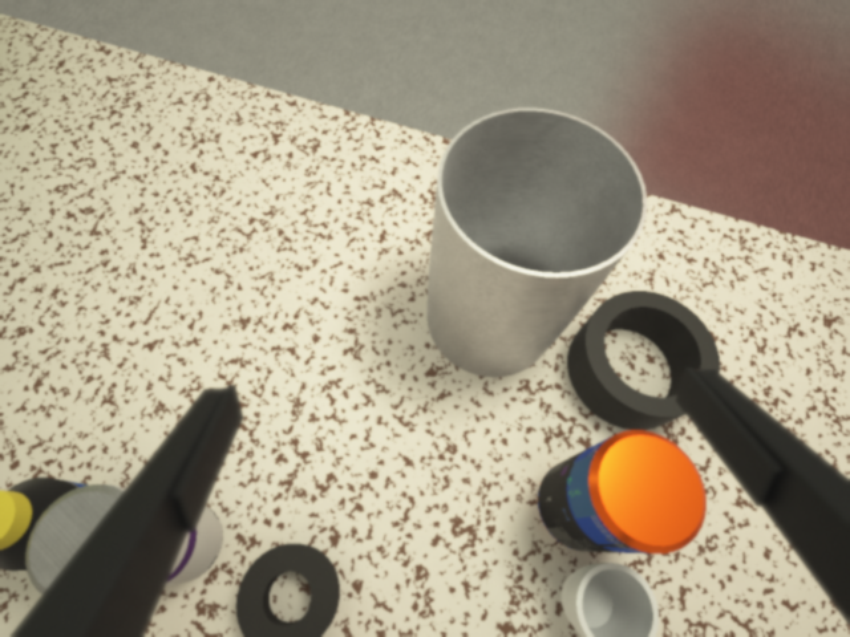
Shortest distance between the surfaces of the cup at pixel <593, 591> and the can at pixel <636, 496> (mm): 6
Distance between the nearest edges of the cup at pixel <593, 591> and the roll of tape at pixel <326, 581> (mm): 153
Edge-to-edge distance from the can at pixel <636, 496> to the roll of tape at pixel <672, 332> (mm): 39
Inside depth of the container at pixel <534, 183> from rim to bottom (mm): 172
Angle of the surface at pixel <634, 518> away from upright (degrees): 90
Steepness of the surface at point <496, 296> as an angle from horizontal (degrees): 90
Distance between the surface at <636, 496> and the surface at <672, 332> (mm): 192
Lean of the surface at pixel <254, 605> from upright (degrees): 90
